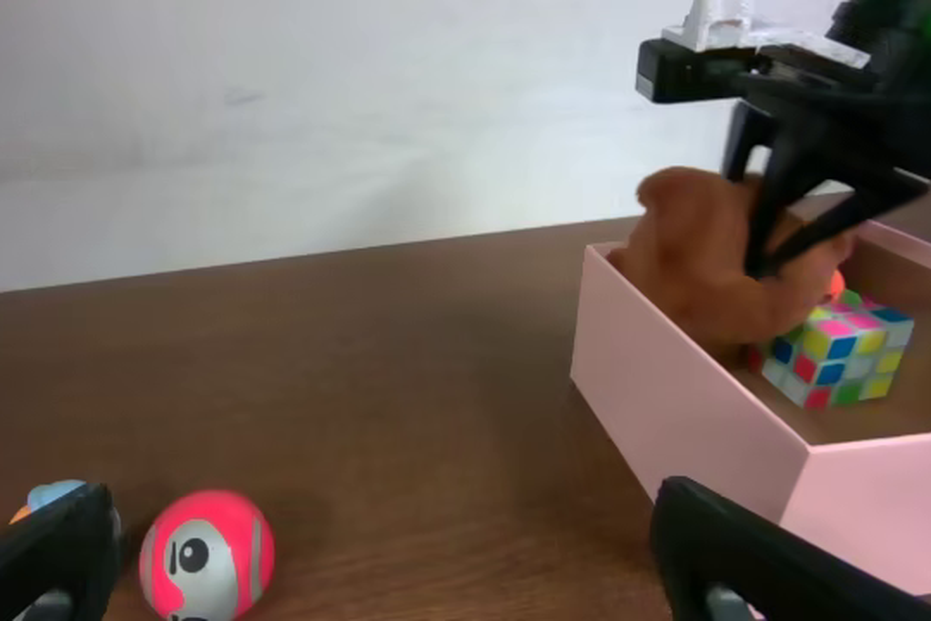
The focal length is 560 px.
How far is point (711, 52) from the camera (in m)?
0.242
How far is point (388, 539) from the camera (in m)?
0.292
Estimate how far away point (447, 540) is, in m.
0.288
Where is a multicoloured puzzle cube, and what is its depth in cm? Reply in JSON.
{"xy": [828, 363], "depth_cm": 32.5}
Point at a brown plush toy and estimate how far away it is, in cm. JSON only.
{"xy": [678, 261], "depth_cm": 30.9}
